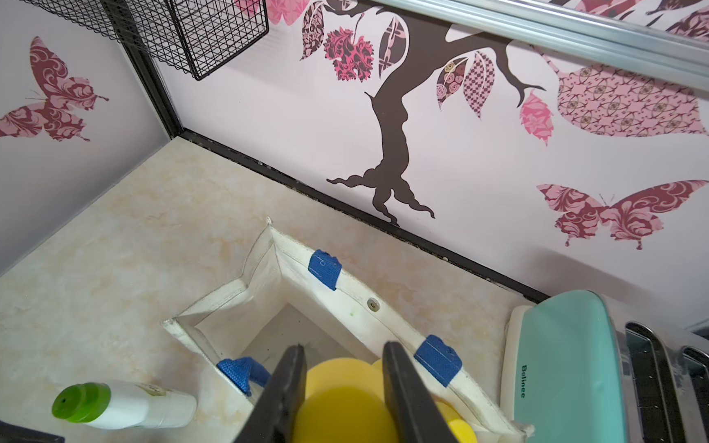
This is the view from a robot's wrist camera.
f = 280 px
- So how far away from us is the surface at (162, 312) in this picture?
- It's roughly 18.8 inches from the lens.
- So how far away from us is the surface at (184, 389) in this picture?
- It's roughly 16.9 inches from the lens.
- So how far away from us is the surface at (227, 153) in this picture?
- It's roughly 27.3 inches from the lens.
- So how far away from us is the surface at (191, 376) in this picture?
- It's roughly 17.2 inches from the lens.
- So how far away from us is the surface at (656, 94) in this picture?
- It's roughly 12.5 inches from the lens.
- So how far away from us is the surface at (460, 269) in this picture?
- It's roughly 23.3 inches from the lens.
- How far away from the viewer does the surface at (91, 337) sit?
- About 17.5 inches.
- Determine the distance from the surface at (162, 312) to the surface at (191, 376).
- approx 4.6 inches
